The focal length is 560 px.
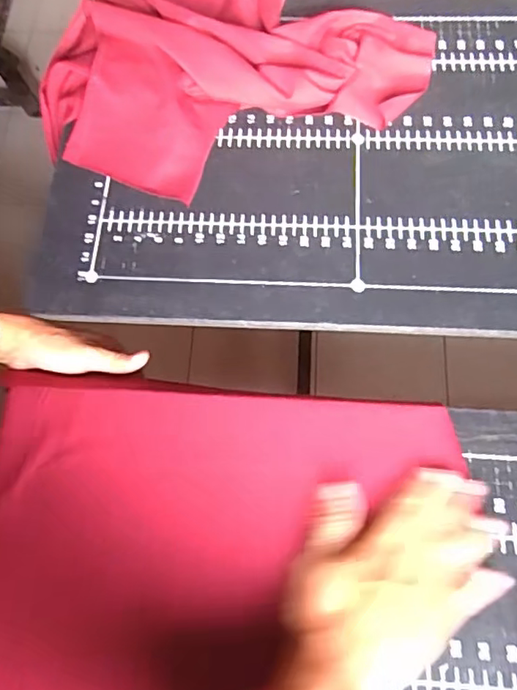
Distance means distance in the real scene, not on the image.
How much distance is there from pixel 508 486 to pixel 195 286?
0.315 m

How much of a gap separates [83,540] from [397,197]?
0.411 m

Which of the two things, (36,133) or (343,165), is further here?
(36,133)

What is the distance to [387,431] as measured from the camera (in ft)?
1.543

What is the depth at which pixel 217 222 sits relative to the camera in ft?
1.765

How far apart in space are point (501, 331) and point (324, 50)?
1.118ft

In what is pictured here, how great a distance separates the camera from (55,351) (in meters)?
0.528

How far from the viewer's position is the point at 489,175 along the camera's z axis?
53.0cm

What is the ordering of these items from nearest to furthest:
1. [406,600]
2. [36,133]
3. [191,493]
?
[406,600], [191,493], [36,133]

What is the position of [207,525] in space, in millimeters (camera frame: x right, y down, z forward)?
(-39, 139, 463)

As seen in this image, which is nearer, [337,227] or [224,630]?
[224,630]

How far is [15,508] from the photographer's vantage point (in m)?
0.495

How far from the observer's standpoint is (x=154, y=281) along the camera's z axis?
529 mm

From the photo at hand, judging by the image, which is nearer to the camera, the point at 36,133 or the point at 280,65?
the point at 280,65

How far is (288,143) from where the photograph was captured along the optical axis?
559 millimetres

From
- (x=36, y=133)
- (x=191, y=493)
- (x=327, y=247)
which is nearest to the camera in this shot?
(x=191, y=493)

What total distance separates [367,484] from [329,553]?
0.195 ft

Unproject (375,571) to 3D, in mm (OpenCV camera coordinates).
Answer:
(84, 158, 421)

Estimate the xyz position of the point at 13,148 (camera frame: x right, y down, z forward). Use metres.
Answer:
(-0.786, -0.642, 1.761)

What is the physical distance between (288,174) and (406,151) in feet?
0.399

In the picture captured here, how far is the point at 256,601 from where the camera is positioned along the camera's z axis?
0.436 metres

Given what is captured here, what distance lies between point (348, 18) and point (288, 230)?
0.264 meters

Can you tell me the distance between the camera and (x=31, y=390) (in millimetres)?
515
